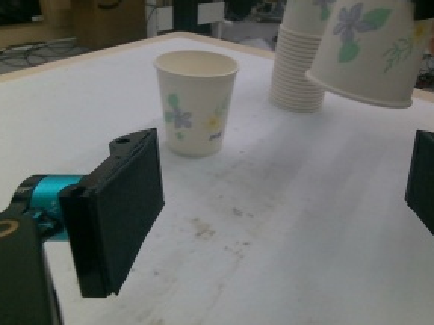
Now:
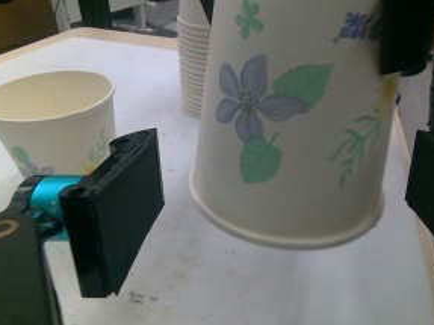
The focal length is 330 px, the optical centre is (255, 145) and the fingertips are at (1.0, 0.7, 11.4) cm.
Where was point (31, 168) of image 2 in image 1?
[176, 112]
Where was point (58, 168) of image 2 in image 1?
[193, 115]
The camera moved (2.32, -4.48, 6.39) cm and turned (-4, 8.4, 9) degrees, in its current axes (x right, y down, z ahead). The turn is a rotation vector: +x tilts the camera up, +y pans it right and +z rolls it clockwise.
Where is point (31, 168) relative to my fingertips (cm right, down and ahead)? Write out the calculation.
In image 1: (176, 112)
Lens distortion: small
Corrected for the turn = (176, 112) rotated by (4, -8.4, -9) degrees = (115, 104)
Disparity in x = 115 - 31 = 84 px
Pixels from centre = 115 - 255 = -140 px
Depth = (focal length × move right - pixels from centre × move ahead) / disparity = (330 × 2.32 - (-140) × 6.39) / 84 = (765.6 - (-894.6)) / 84 = 1660.2 / 84 = 19.8 cm
Right of the camera ≈ -13.7 cm
Down from the camera ≈ 1.4 cm
From the fingertips = (right, down, depth) - fingertips = (-13.7, 1.4, 19.8) - (1.0, 0.7, 11.4) = (-14.7, 0.7, 8.4) cm
Between the fingers? no
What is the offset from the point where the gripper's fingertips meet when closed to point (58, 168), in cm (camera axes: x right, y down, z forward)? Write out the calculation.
In image 1: (193, 115)
Lens distortion: small
Corrected for the turn = (193, 115) rotated by (4, -8.4, -9) degrees = (135, 104)
Disparity in x = 135 - 58 = 77 px
Pixels from centre = 135 - 255 = -120 px
Depth = (focal length × move right - pixels from centre × move ahead) / disparity = (330 × 2.32 - (-120) × 6.39) / 77 = (765.6 - (-766.8)) / 77 = 1532.4 / 77 = 19.9 cm
Right of the camera = (x - centre x) × depth / focal length = (58 - 255) × 19.9 / 330 = -11.9 cm
Down from the camera = (y - centre y) × depth / focal length = (168 - 145) × 19.9 / 330 = 1.4 cm
From the fingertips = (right, down, depth) - fingertips = (-11.9, 1.4, 19.9) - (1.0, 0.7, 11.4) = (-12.9, 0.7, 8.5) cm
Between the fingers? no
